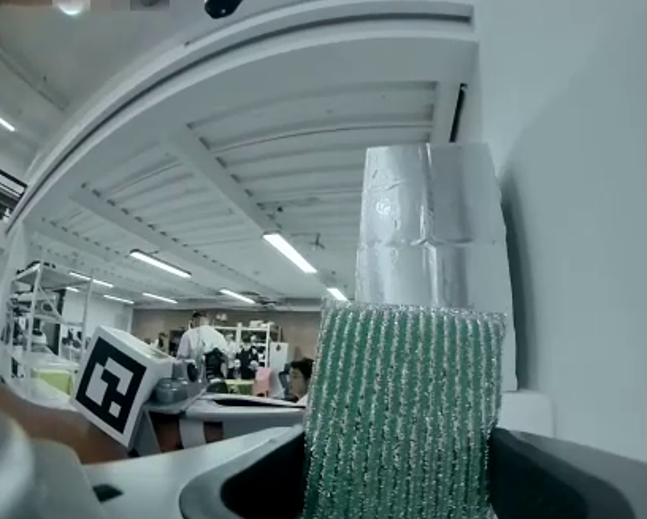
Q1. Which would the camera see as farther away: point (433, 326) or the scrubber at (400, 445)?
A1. point (433, 326)

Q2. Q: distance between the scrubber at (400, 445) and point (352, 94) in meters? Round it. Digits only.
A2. 1.8

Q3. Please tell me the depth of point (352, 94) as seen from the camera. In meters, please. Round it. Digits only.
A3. 1.4

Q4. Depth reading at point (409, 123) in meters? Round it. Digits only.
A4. 1.5

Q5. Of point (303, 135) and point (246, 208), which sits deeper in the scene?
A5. point (246, 208)

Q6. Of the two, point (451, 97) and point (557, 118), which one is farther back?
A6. point (451, 97)

